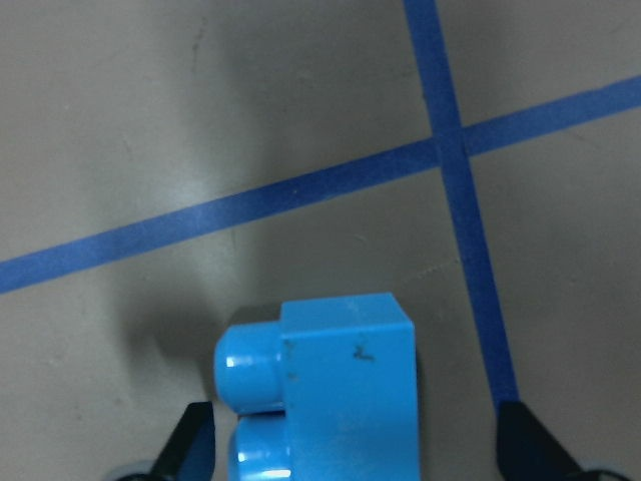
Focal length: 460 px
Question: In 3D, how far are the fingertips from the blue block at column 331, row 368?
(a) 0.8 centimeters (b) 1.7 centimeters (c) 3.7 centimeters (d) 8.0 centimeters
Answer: c

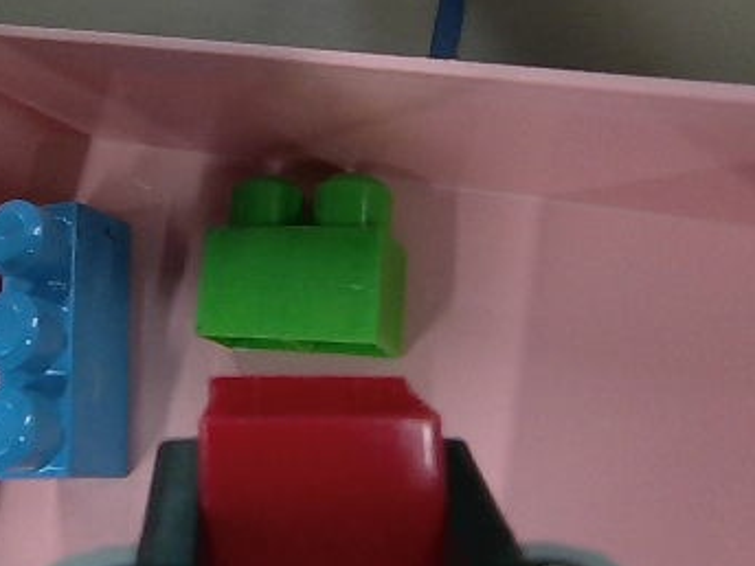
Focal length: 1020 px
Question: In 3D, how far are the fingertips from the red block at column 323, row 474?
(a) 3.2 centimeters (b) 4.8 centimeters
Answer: a

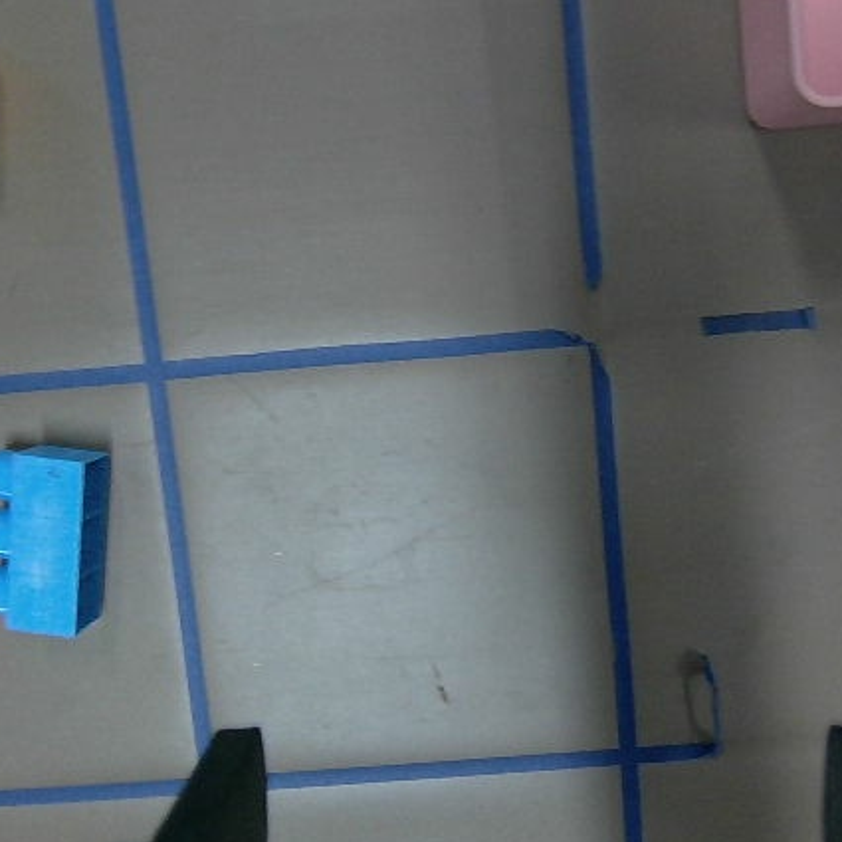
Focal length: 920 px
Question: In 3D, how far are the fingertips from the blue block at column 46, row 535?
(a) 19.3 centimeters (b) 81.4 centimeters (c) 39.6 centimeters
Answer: c

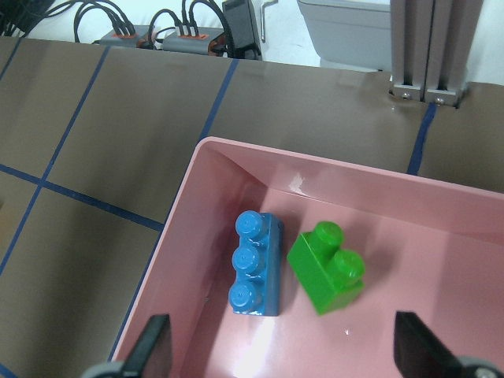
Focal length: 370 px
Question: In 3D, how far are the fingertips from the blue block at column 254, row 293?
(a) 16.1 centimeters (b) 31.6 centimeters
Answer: a

